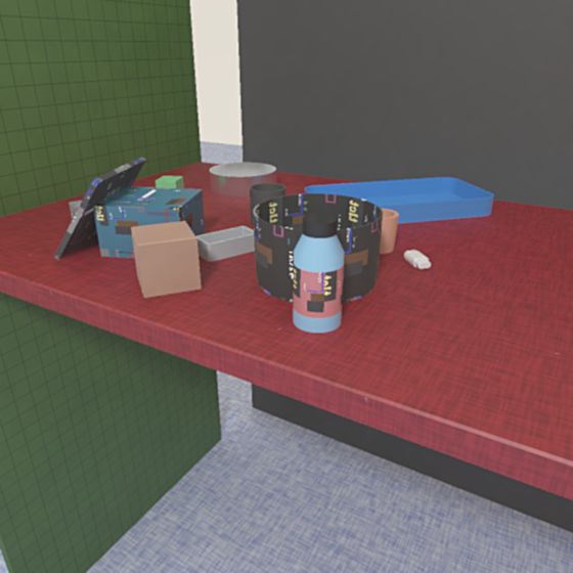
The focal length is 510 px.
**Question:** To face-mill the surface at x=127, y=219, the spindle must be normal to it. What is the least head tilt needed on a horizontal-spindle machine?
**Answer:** about 0 deg

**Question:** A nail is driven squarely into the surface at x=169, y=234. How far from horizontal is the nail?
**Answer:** about 90 deg

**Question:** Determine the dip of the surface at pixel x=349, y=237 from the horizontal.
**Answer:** about 90 deg

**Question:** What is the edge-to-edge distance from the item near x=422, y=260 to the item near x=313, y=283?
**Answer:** about 0.149 meters

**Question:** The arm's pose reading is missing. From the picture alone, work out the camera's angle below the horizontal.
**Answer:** about 25 deg

